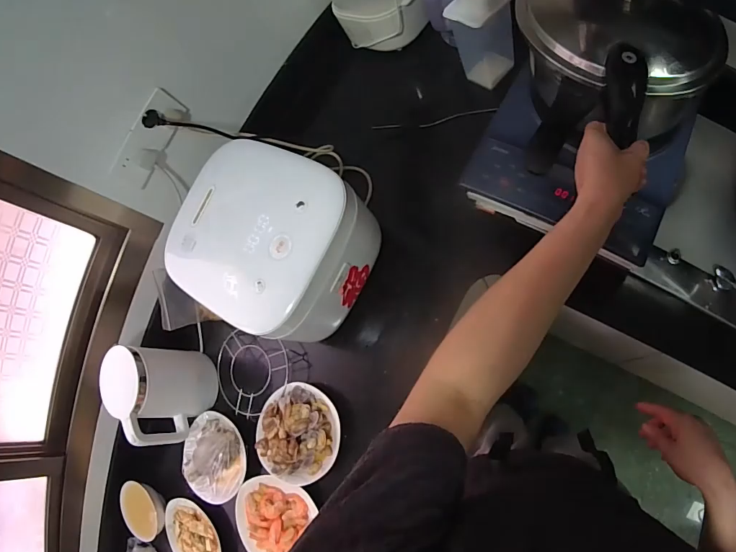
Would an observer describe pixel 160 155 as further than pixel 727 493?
Yes

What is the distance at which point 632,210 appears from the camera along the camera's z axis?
1.823 feet

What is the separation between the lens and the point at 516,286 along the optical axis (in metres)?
0.374

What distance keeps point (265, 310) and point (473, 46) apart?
24.75 inches

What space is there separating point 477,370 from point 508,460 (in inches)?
8.17

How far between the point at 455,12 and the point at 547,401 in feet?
4.087

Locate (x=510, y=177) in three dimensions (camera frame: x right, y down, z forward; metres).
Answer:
(0.204, -0.149, 0.619)

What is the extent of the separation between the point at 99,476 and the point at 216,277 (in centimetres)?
64.4

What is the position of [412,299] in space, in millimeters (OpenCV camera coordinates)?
(88, 46, 880)

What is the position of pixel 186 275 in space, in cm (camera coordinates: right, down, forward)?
(-31.9, -0.9, 73.0)

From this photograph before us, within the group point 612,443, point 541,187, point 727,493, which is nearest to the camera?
point 727,493

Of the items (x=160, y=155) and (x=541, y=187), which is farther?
(x=160, y=155)

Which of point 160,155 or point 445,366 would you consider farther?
point 160,155

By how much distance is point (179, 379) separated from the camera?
86.4cm

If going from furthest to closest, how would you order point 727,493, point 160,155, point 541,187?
point 160,155 > point 541,187 > point 727,493

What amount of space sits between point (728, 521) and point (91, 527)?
1.294 meters

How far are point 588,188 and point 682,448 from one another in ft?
0.989

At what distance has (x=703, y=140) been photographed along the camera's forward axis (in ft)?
2.140

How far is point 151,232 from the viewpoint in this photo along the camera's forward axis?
0.843 metres

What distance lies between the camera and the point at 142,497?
2.804 ft

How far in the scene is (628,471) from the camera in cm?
117.9

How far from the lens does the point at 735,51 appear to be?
50.6 cm

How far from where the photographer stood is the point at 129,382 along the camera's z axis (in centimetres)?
72.7
